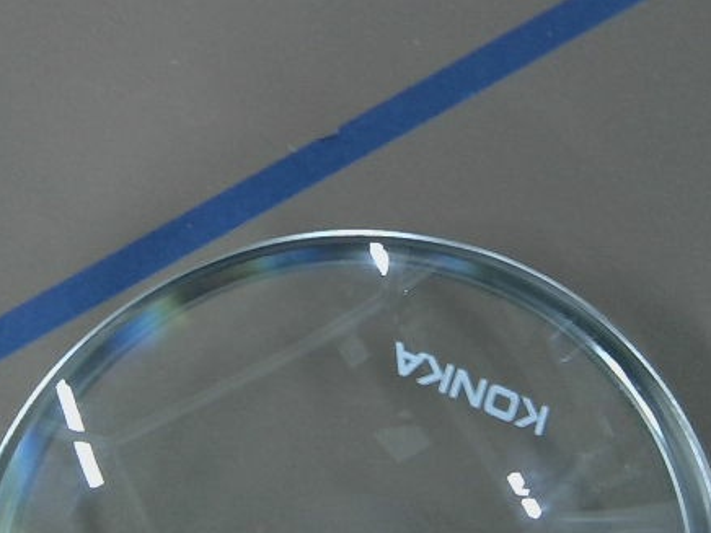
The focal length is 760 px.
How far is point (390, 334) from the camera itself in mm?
204

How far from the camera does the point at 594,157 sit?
0.691 feet

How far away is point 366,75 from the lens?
203mm

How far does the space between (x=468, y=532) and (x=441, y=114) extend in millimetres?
114

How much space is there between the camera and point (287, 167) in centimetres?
20.3

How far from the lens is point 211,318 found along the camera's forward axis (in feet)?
0.661

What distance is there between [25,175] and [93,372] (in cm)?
5.6

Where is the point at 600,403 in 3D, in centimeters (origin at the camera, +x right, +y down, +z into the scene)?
(6.6, 3.7, 20.7)

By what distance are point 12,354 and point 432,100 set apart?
0.133 meters

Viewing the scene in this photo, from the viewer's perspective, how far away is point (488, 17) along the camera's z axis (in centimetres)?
20.5

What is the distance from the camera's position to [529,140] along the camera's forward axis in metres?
0.209

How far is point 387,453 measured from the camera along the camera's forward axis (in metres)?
0.207

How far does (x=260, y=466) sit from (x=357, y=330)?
46 millimetres

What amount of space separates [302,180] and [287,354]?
0.047 meters

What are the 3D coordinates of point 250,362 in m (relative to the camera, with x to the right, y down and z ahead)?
(-0.028, 0.026, 0.202)

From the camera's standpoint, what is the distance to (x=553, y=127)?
209mm

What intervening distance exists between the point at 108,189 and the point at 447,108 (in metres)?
0.094

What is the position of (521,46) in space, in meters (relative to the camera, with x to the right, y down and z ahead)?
(0.045, -0.060, 0.206)
